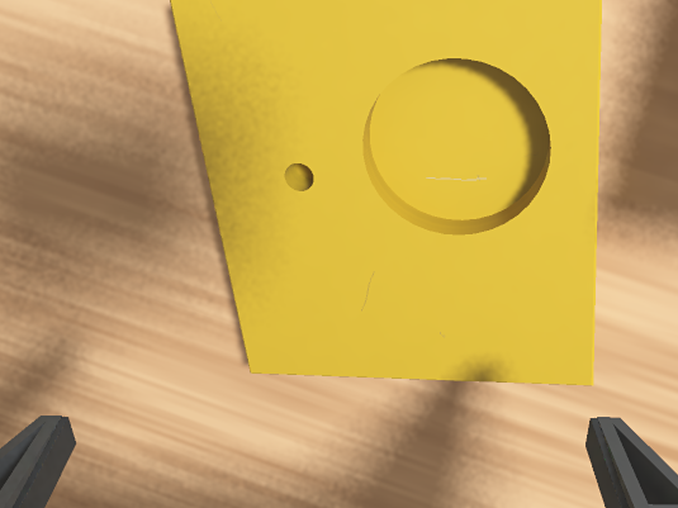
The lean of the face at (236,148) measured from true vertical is 90 degrees.
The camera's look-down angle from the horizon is 58 degrees.
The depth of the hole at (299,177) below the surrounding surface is 0.7 centimetres.
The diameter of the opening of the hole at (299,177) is 0.6 centimetres.
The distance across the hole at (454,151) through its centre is 3.7 centimetres.
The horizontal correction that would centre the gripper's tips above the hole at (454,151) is 3.8 centimetres.
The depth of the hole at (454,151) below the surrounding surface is 0.7 centimetres.
